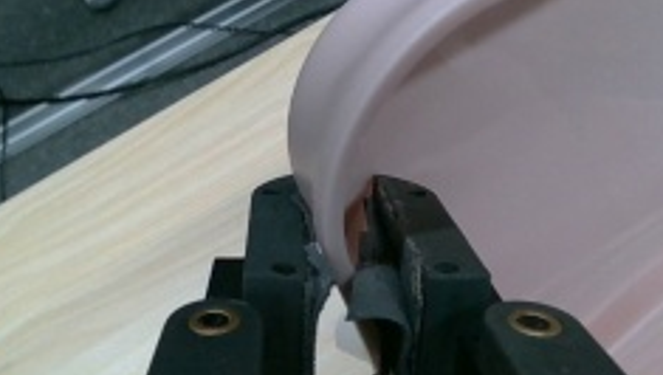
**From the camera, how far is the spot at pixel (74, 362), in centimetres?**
The depth is 32.6 centimetres.

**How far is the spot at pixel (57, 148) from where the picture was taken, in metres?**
Around 1.154 metres.

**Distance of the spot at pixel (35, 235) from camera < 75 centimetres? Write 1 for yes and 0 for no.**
1

